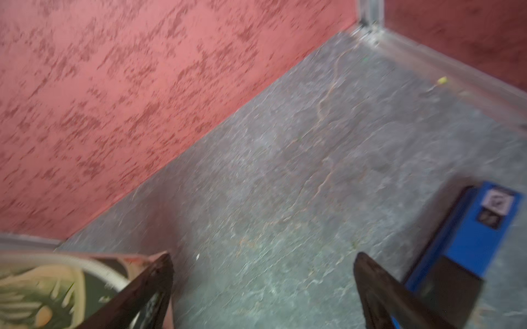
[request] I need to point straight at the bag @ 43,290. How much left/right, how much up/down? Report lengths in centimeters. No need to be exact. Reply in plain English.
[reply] Adjust 23 cm left and 11 cm down.
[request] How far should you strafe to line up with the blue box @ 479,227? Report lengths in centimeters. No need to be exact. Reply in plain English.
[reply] 18 cm right, roughly.
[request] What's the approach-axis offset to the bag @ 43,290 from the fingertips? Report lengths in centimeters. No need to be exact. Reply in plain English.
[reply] About 5 cm, forward only.
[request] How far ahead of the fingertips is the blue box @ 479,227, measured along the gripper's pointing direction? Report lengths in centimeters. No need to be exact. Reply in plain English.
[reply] About 5 cm along the axis.
